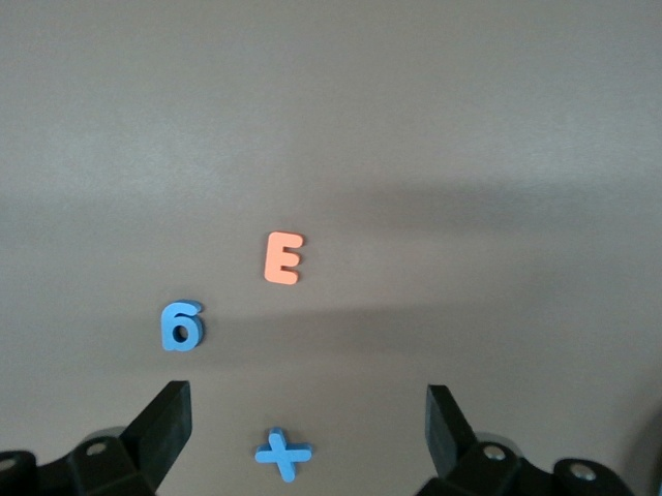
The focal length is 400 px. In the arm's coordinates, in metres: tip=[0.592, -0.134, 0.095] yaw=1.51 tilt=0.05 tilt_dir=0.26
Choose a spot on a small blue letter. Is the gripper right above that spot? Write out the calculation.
Small blue letter: pixel (180, 314)
Spot straight below the gripper: (315, 326)
Gap right in the picture ≈ -0.086 m
Gap up in the picture ≈ 0.011 m
Picture right, in the arm's axes = (cos(yaw), sin(yaw)) = (cos(1.51), sin(1.51)) = (0.061, 0.998)
Picture up, in the arm's axes = (-sin(yaw), cos(yaw)) = (-0.998, 0.061)
Move = gap right · picture right + gap up · picture up = -0.086 · (0.061, 0.998) + 0.011 · (-0.998, 0.061) = (-0.016, -0.085) m
New position = tip + move = (0.592, -0.134) + (-0.016, -0.085) = (0.576, -0.219) m
Distance to move = √((-0.016)² + (-0.085)²) = 0.086 m
Lined up (within 0.02 m)? 0.086 ≥ 0.02, so no
